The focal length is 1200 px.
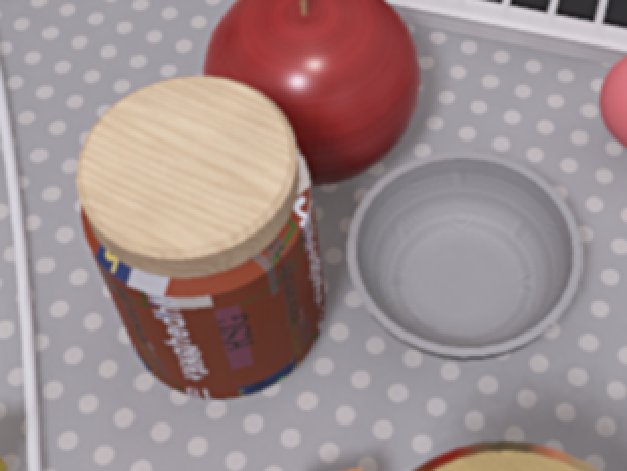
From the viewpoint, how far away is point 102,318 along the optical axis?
0.433 m

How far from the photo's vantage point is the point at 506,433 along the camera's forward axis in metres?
0.400

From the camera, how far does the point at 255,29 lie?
1.329ft

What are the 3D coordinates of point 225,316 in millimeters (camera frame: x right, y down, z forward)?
(-26, 24, 357)

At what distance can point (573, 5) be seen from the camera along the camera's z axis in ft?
1.542

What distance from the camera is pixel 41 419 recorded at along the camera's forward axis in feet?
1.361

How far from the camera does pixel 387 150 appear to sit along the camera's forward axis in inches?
16.71

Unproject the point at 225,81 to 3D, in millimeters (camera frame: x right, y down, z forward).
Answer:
(-26, -46, 357)

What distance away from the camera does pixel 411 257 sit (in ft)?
1.416

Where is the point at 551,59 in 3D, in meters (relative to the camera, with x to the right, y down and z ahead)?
(0.097, -0.071, 0.478)

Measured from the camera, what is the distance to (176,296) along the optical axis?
344mm

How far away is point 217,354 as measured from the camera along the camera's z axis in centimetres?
37.7
